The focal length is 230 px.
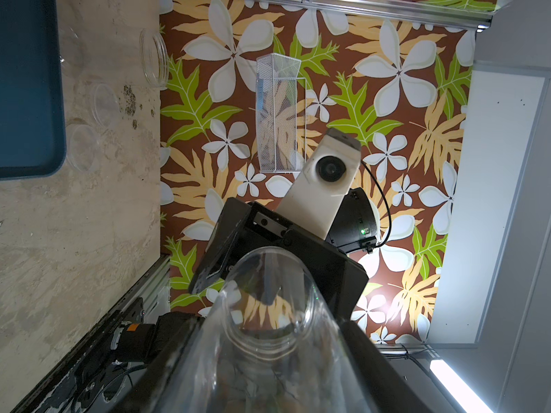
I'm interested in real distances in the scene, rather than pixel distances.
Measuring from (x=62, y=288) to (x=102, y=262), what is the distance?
0.085 m

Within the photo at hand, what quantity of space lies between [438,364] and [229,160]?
36.46 inches

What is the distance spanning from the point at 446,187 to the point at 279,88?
630mm

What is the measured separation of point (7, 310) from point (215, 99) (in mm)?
606

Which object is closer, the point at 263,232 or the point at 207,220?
the point at 263,232

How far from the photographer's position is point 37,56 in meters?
0.249

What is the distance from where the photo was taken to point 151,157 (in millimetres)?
565

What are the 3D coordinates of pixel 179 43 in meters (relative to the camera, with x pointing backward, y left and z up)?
(-0.648, 0.274, 0.437)

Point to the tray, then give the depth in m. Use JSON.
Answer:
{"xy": [12, 89], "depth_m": 0.225}

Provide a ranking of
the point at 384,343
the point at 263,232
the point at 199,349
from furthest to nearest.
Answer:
1. the point at 384,343
2. the point at 263,232
3. the point at 199,349

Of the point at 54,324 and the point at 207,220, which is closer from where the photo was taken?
the point at 54,324

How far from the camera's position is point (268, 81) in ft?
1.880

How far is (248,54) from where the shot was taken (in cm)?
67.0

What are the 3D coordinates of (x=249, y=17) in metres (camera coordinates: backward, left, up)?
(-0.656, 0.076, 0.508)

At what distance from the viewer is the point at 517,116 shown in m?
0.792

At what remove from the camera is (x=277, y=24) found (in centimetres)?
66.6

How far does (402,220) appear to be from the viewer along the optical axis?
2.574 ft

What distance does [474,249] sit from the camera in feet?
2.828
